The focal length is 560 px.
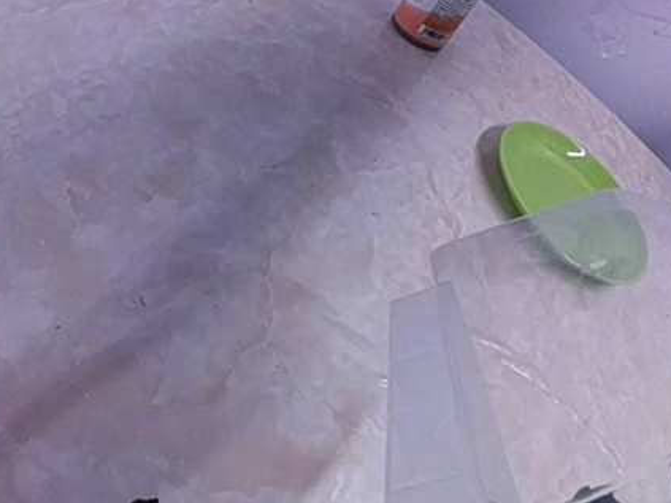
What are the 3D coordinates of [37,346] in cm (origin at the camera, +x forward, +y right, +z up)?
(19.0, -11.3, -3.6)

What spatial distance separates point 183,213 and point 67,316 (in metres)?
0.075

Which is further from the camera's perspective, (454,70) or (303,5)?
(454,70)

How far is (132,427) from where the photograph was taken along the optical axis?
0.624 ft

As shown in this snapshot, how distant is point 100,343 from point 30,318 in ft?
0.098

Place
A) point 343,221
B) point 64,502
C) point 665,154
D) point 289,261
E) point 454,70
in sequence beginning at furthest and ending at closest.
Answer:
1. point 665,154
2. point 454,70
3. point 343,221
4. point 289,261
5. point 64,502

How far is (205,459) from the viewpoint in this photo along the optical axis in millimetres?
196

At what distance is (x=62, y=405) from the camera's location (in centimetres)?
18.3

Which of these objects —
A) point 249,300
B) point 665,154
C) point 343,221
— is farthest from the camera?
point 665,154

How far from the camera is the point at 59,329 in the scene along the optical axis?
198 millimetres

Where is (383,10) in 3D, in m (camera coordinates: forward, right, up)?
(0.460, 0.040, 0.211)

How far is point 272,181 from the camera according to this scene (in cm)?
28.9

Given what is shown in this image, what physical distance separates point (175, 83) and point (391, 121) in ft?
0.473

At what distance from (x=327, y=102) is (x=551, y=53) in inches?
17.86

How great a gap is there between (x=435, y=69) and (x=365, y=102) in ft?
0.352

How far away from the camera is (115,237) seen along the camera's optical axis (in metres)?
0.231

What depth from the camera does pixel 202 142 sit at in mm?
283

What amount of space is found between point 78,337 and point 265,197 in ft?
0.391

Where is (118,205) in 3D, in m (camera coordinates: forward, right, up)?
(0.240, -0.098, 0.021)

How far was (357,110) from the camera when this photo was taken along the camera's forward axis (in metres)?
0.357

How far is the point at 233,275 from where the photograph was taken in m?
0.247

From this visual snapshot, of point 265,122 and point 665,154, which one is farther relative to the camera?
point 665,154

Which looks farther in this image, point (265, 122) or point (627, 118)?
point (627, 118)
